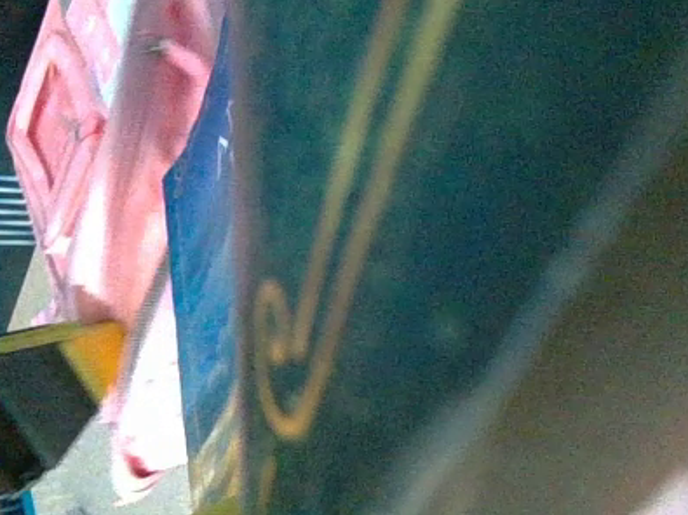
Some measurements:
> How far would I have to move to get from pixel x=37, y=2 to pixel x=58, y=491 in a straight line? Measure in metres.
~0.529m
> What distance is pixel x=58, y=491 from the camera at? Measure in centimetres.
~75.4cm
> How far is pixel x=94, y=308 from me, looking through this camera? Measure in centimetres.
~34.6cm
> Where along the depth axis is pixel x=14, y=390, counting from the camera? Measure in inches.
~11.2in
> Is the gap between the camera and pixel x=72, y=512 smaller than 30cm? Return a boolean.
false
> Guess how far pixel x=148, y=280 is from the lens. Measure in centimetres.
~33.7cm
